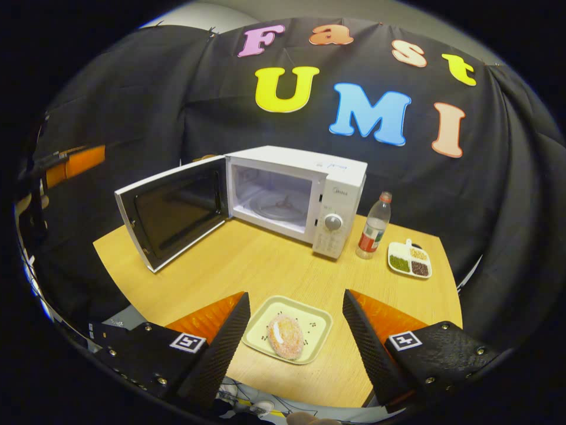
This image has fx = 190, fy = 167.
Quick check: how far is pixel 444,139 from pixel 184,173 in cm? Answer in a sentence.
They're about 101.1 centimeters apart.

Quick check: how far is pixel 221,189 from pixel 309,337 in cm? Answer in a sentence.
They're about 49.8 centimeters apart.

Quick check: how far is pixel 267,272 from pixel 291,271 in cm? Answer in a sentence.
They're about 6.0 centimeters apart.

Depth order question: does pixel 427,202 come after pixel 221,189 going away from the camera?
Yes.

